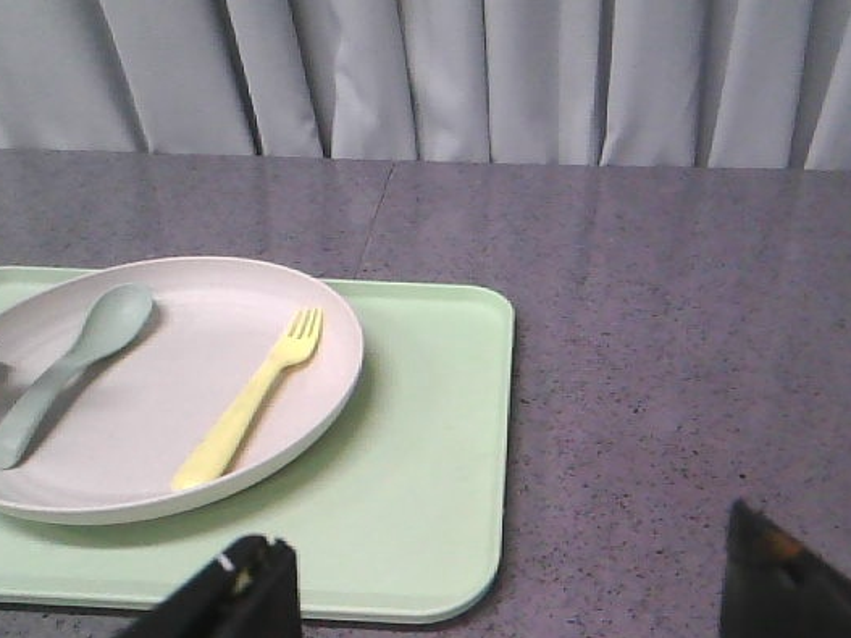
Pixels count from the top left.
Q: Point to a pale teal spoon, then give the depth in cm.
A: column 65, row 367, 45.6 cm
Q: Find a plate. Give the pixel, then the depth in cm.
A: column 155, row 394, 45.4 cm
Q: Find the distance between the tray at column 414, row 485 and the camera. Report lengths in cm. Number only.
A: 40.0
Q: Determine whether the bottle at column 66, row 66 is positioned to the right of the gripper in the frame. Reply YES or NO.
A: no bottle in view
